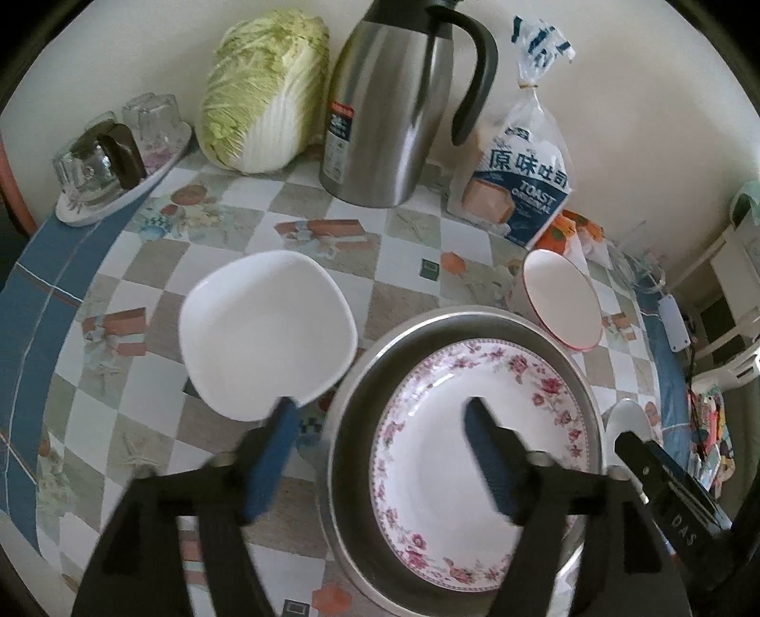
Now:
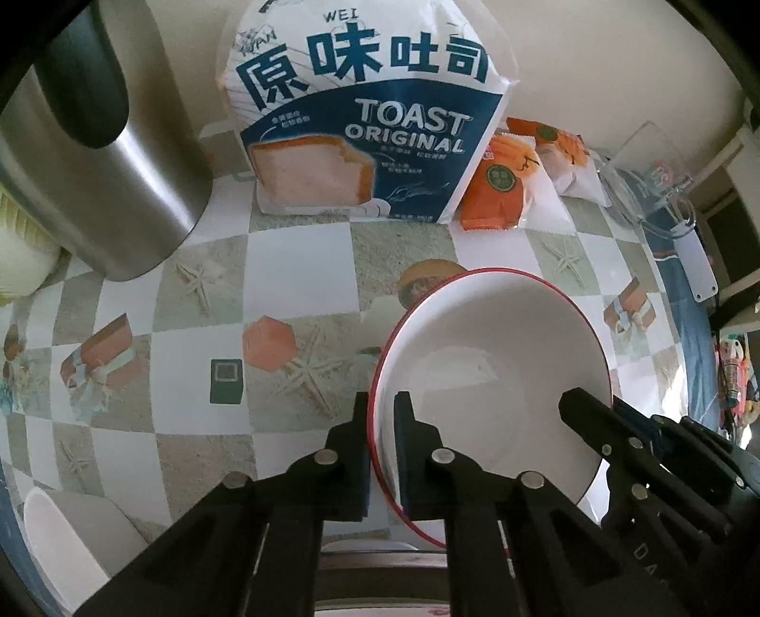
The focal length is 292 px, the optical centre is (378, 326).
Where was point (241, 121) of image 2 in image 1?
[478, 167]
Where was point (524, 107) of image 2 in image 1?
[573, 203]
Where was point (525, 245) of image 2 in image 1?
hidden
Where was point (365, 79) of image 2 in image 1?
[528, 175]
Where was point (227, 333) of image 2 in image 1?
[432, 251]
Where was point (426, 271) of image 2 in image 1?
[519, 264]
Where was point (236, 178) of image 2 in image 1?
[428, 189]
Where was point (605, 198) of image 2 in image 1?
[610, 264]
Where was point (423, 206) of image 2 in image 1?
[523, 235]
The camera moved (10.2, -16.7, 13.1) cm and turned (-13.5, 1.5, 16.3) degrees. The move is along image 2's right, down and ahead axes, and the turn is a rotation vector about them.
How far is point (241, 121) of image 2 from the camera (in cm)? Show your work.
In image 1: (478, 167)
Lens distortion: too large to triangulate
Depth by eye ≈ 9.3 cm
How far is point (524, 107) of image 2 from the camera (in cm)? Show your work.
In image 1: (573, 203)
Lens distortion: too large to triangulate
Depth by eye ≈ 22.2 cm
